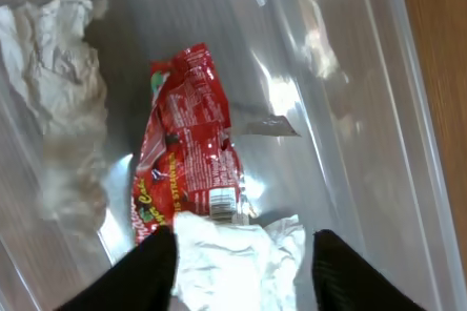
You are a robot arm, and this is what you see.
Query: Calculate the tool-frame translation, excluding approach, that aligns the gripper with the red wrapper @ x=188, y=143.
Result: The gripper should go 1 inch left and 1 inch down.
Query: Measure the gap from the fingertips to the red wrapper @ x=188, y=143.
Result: Something like 4 inches.
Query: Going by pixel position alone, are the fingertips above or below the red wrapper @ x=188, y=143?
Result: In the photo, the fingertips are below the red wrapper @ x=188, y=143.
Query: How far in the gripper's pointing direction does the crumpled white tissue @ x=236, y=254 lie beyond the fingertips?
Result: The crumpled white tissue @ x=236, y=254: 3 inches.
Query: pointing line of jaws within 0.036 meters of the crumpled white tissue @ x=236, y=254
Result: no
